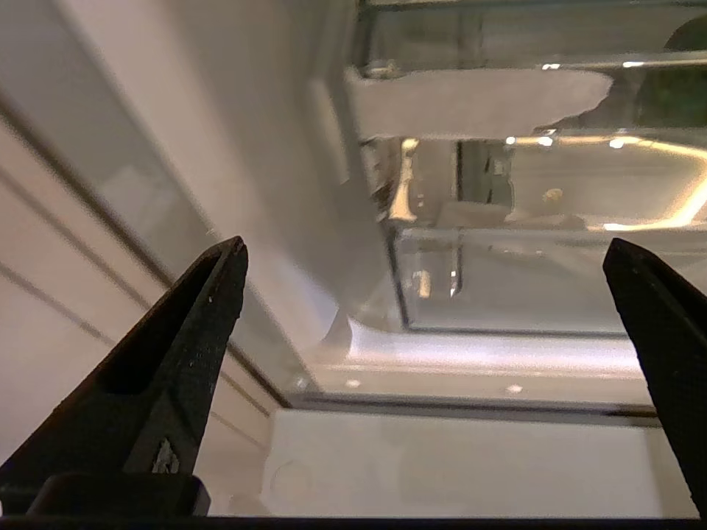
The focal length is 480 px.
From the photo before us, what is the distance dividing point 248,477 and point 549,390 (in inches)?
6.65

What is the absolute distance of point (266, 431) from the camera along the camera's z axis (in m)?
0.273

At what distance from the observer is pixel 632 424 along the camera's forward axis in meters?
0.246

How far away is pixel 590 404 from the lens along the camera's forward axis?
248mm

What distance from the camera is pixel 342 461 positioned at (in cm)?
25.8

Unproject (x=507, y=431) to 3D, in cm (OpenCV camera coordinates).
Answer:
(8.4, 9.1, 25.4)

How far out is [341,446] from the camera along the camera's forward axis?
26.3 centimetres

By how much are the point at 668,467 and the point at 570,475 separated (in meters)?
0.051

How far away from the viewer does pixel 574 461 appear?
241mm

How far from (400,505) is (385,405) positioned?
2.08 inches

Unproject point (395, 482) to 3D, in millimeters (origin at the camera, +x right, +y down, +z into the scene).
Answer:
(22, 114, 248)

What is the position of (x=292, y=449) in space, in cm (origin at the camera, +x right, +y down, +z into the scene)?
(-3.3, 10.2, 26.6)

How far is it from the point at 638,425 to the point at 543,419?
0.051 m

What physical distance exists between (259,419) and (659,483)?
0.707 ft

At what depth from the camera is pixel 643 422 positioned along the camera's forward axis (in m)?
0.247

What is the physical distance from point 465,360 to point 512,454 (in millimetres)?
62

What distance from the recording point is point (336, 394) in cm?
27.3

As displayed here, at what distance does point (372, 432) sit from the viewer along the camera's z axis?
265 mm
